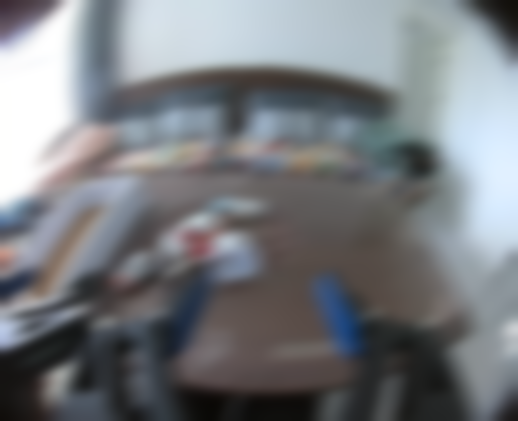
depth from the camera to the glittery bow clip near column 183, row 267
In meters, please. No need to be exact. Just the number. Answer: 0.33
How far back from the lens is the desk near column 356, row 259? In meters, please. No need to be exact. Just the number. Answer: 0.43
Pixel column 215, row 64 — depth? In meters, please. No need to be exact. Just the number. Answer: 1.22
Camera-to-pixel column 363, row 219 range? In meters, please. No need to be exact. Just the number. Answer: 0.55
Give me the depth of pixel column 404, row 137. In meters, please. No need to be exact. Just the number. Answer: 1.02
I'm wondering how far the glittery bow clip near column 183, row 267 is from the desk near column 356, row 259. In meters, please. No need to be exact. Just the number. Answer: 0.38
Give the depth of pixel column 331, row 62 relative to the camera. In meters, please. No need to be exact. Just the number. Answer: 1.18
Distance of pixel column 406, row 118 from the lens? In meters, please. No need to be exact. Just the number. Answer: 1.77
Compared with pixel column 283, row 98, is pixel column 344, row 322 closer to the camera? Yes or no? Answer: Yes.
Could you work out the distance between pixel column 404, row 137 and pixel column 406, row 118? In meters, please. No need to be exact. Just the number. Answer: 1.37
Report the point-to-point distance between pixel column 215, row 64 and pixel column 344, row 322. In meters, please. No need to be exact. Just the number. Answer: 1.81
